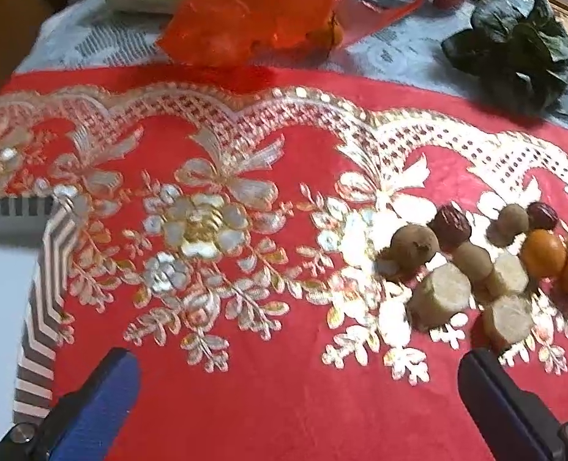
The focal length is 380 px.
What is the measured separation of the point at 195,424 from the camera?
6.49 inches

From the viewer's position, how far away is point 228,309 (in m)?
0.198

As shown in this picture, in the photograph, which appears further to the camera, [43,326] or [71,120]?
[71,120]

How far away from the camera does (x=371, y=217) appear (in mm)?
234

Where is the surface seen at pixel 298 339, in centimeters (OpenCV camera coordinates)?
(0.7, 5.7, 19.1)

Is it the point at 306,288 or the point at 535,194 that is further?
the point at 535,194

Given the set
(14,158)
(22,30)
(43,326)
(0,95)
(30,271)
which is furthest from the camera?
(22,30)

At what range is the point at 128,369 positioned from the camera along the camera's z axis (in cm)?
10.2

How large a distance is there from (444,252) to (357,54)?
0.770ft

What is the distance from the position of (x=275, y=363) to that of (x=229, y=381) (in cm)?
2.6

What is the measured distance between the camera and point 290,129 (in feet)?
0.890

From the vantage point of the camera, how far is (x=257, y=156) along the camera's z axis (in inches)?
10.10

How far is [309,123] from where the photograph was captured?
0.276m

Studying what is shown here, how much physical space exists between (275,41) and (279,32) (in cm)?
1.1

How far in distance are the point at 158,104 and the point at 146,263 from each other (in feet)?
0.459

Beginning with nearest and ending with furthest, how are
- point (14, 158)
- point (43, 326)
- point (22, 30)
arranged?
point (43, 326) < point (14, 158) < point (22, 30)

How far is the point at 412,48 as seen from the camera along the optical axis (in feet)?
1.216

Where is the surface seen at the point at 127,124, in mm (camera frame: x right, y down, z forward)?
(-122, -83, 268)

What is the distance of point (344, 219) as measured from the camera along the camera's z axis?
0.232 metres

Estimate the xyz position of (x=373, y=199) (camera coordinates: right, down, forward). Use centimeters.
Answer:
(5.9, -2.1, 24.2)

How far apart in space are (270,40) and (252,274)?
0.205 m

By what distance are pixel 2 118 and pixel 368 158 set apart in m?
0.337

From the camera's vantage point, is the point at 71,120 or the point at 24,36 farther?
the point at 24,36
